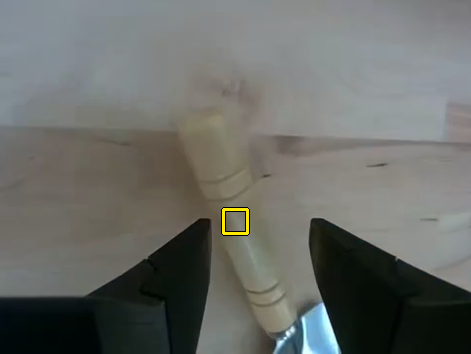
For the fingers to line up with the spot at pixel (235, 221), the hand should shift 1.0 centimeters left.
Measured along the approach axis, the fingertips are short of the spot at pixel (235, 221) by 0.8 centimeters.
